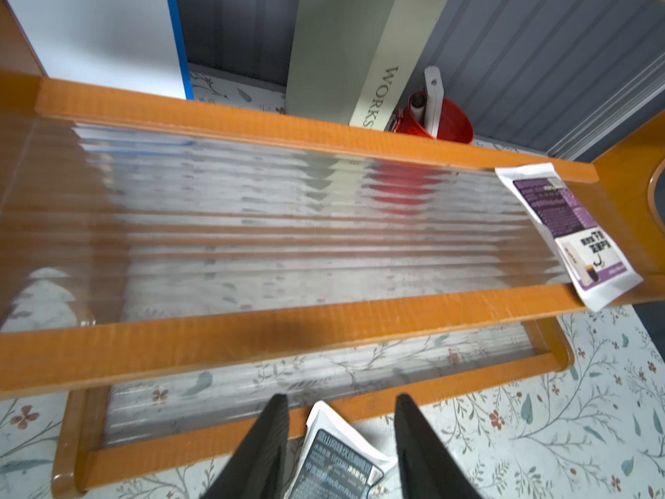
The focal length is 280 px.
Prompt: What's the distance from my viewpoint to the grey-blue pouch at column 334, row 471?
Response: 214mm.

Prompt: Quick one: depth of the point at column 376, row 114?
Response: 258mm.

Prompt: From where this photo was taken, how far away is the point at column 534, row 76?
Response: 499mm.

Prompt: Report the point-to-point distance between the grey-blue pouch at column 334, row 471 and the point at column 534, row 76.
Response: 650mm.

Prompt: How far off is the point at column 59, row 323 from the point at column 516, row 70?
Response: 656mm.

